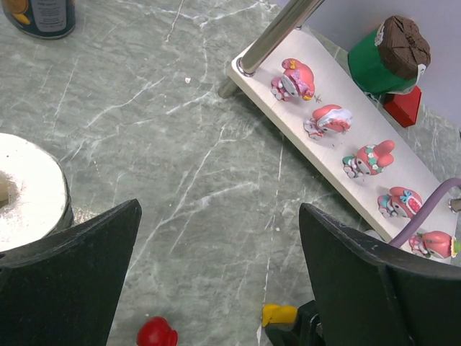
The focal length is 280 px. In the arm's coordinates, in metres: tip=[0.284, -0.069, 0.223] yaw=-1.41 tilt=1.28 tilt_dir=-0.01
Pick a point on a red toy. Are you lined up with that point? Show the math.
Red toy: at (155, 333)
Going straight down, the gripper lands at: (136, 245)
Offset right in the image ~ 0.019 m
Offset up in the image ~ -0.085 m
Image right, in the arm's axes = (cos(yaw), sin(yaw)) = (cos(-1.41), sin(-1.41)) = (0.160, -0.987)
Image up, in the arm's axes = (-sin(yaw), cos(yaw)) = (0.987, 0.160)
Move = offset right * image right + offset up * image up = 0.019 * (0.160, -0.987) + (-0.085) * (0.987, 0.160) = (-0.081, -0.032) m
Target = tip + move = (0.284, -0.069) + (-0.081, -0.032) = (0.203, -0.101) m
Length of the move = sqrt((-0.081)**2 + (-0.032)**2) = 0.087 m
Lined up (within 0.02 m)? 0.087 >= 0.02, so no
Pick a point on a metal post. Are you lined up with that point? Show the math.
Metal post: at (297, 11)
Going straight down, the gripper lands at: (136, 245)
Offset right in the image ~ 0.097 m
Offset up in the image ~ 0.225 m
Image right, in the arm's axes = (cos(yaw), sin(yaw)) = (cos(-1.41), sin(-1.41)) = (0.160, -0.987)
Image up, in the arm's axes = (-sin(yaw), cos(yaw)) = (0.987, 0.160)
Move = offset right * image right + offset up * image up = 0.097 * (0.160, -0.987) + 0.225 * (0.987, 0.160) = (0.238, -0.060) m
Target = tip + move = (0.284, -0.069) + (0.238, -0.060) = (0.522, -0.129) m
Length of the move = sqrt(0.238**2 + (-0.060)**2) = 0.245 m
Lined up (within 0.02 m)? 0.245 >= 0.02, so no
